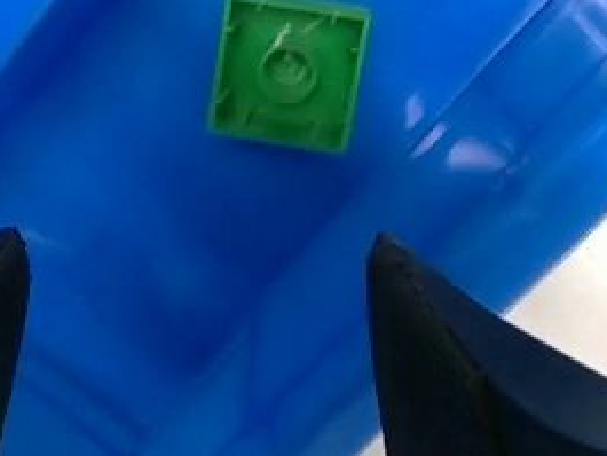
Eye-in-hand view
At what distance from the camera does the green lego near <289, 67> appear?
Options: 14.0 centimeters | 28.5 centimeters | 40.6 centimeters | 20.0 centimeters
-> 20.0 centimeters
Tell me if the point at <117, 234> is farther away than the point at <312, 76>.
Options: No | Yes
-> Yes
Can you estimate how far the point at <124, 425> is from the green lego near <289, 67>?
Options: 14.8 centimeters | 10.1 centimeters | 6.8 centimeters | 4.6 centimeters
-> 10.1 centimeters
